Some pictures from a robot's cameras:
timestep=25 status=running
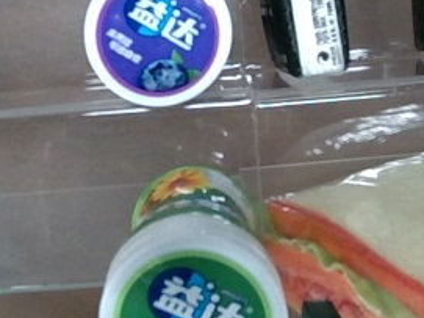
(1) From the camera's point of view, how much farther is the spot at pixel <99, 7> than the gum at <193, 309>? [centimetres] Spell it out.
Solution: Four centimetres.
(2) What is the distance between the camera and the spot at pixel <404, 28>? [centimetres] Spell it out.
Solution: Thirty-eight centimetres.
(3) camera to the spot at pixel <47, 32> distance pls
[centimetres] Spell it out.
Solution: Thirty-eight centimetres.
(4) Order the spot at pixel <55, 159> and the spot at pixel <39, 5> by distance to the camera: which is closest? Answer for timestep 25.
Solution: The spot at pixel <55, 159>.
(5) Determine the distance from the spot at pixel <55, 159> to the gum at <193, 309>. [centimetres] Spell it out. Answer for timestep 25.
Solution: Eleven centimetres.
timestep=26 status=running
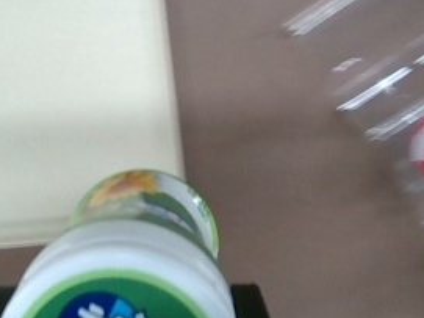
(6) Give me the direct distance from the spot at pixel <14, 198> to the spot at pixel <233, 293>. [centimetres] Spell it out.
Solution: Thirty-nine centimetres.
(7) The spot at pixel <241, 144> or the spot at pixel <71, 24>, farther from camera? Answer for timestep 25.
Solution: The spot at pixel <71, 24>.
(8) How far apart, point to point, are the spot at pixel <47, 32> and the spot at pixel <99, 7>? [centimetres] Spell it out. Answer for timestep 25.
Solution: Seventeen centimetres.
